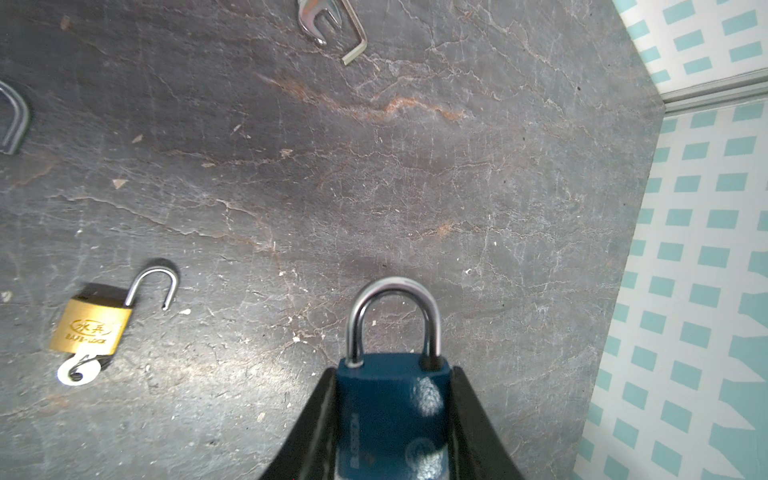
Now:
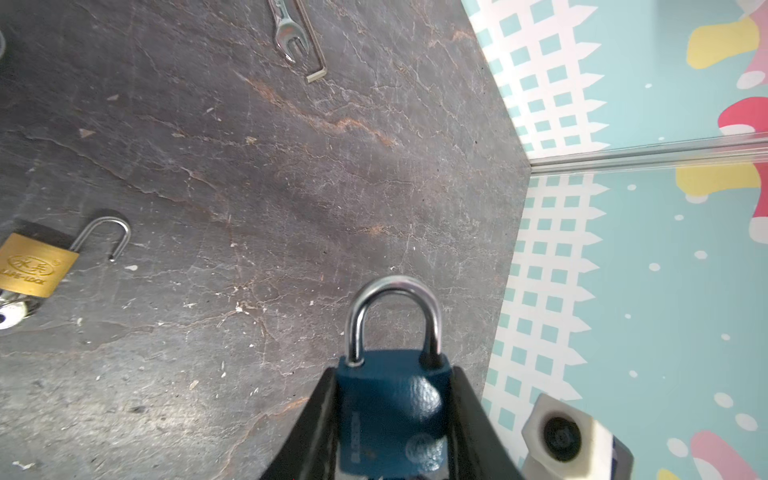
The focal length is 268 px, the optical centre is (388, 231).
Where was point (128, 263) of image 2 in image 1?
[181, 308]
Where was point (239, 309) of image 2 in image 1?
[296, 338]
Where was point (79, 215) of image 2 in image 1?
[129, 267]
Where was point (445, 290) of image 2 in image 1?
[539, 287]
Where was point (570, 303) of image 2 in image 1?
[735, 295]
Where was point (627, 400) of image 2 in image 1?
out of view
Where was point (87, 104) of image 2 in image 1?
[115, 152]
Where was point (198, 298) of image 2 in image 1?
[253, 333]
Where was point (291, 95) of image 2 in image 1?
[327, 87]
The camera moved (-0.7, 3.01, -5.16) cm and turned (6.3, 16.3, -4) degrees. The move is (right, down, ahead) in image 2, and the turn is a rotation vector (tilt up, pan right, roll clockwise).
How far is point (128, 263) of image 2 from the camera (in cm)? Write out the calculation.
In image 1: (181, 308)
Lens distortion: small
With the camera's turn undone = (181, 308) rotated by (-6.3, -16.3, 4) degrees = (-6, 352)
Parallax in x = -6 - 128 = -134 px
Pixels from centre = -6 - 388 = -394 px
Depth = (focal length * move right - pixels from centre * move ahead) / parallax = (268 * (-0.7) - (-394) * (-5.16)) / (-134) = (-187.6 - 2033.04) / (-134) = -2220.64 / (-134) = 16.6 cm
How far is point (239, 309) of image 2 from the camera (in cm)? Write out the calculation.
In image 1: (296, 338)
Lens distortion: small
With the camera's turn undone = (296, 338) rotated by (-6.3, -16.3, 4) degrees = (179, 385)
Parallax in y = 385 - 309 = 76 px
Pixels from centre = 385 - 231 = 154 px
Depth = (focal length * move down - pixels from centre * move ahead) / parallax = (268 * 3.01 - 154 * (-5.16)) / 76 = (806.68 - (-794.64)) / 76 = 1601.32 / 76 = 21.1 cm
